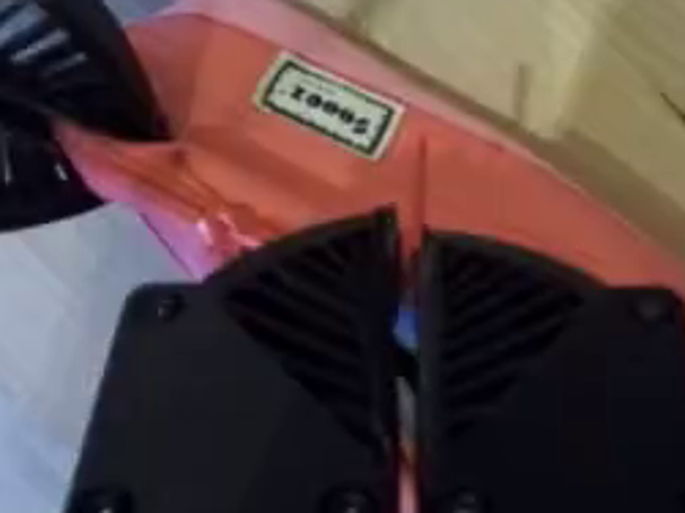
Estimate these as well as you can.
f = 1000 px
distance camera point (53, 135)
Roughly 23.2 cm.
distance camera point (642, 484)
Roughly 11.8 cm.
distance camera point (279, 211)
Roughly 23.9 cm.
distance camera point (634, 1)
Roughly 27.9 cm.
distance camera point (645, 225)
Roughly 29.8 cm.
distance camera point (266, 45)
Roughly 27.0 cm.
